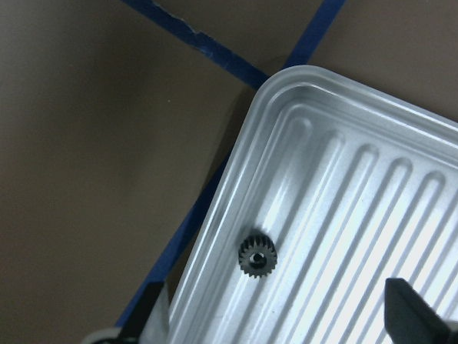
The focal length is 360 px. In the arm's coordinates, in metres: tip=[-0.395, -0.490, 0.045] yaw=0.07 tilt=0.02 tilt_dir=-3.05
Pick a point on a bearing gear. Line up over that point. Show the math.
Bearing gear: at (257, 249)
Going straight down, the gripper lands at: (270, 258)
Gap right in the image ≈ -0.008 m
Gap up in the image ≈ 0.006 m
Image right, in the arm's axes = (cos(yaw), sin(yaw)) = (cos(0.07), sin(0.07)) = (0.998, 0.070)
Image up, in the arm's axes = (-sin(yaw), cos(yaw)) = (-0.070, 0.998)
Move = gap right · image right + gap up · image up = -0.008 · (0.998, 0.070) + 0.006 · (-0.070, 0.998) = (-0.008, 0.005) m
New position = tip + move = (-0.395, -0.490) + (-0.008, 0.005) = (-0.403, -0.485) m
Length of the move = √((-0.008)² + 0.005²) = 0.009 m
Already lined up (within 0.02 m)? 0.009 < 0.02, so yes
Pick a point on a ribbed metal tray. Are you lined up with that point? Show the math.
Ribbed metal tray: at (367, 188)
Going straight down, the gripper lands at: (270, 258)
Gap right in the image ≈ 0.055 m
Gap up in the image ≈ 0.036 m
Image right, in the arm's axes = (cos(yaw), sin(yaw)) = (cos(0.07), sin(0.07)) = (0.998, 0.070)
Image up, in the arm's axes = (-sin(yaw), cos(yaw)) = (-0.070, 0.998)
Move = gap right · image right + gap up · image up = 0.055 · (0.998, 0.070) + 0.036 · (-0.070, 0.998) = (0.052, 0.040) m
New position = tip + move = (-0.395, -0.490) + (0.052, 0.040) = (-0.343, -0.450) m
Length of the move = √(0.052² + 0.040²) = 0.066 m
Lined up (within 0.02 m)? 0.066 ≥ 0.02, so no
